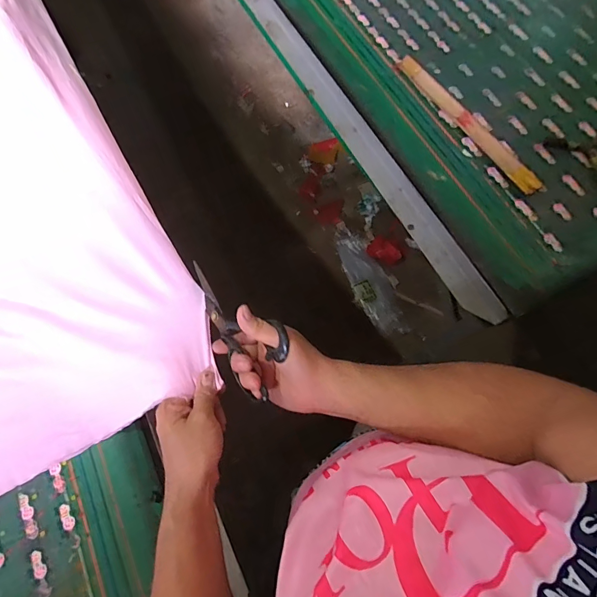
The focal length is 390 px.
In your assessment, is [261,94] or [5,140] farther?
[261,94]

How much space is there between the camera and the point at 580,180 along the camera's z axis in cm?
68.6

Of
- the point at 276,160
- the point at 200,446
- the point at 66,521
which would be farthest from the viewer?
the point at 276,160

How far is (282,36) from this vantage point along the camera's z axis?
0.805m

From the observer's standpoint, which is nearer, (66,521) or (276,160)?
(66,521)

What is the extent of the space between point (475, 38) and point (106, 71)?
167.5 cm

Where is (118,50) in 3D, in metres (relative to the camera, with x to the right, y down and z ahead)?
(-0.865, -1.190, 1.786)

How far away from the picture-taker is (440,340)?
1424 mm

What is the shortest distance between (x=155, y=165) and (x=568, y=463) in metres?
1.822

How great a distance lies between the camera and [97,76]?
173.5cm

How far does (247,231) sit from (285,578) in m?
1.133

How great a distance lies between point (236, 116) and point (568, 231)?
1.530 metres

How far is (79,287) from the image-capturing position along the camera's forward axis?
580 mm

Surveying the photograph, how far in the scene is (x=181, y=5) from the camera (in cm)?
178.7

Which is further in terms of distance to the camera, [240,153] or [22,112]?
[240,153]

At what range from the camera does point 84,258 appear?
0.586 m

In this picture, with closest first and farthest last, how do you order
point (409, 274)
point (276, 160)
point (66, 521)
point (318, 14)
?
point (66, 521) → point (318, 14) → point (409, 274) → point (276, 160)

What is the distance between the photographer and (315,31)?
2.623ft

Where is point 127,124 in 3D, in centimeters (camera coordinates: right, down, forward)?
(-79.9, -81.3, 174.8)

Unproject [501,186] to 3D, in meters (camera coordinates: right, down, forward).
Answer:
(0.358, -0.197, 0.695)

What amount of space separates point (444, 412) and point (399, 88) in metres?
0.643

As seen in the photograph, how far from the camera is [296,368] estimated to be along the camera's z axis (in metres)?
0.439

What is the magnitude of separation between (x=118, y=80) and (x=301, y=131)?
2.966 feet
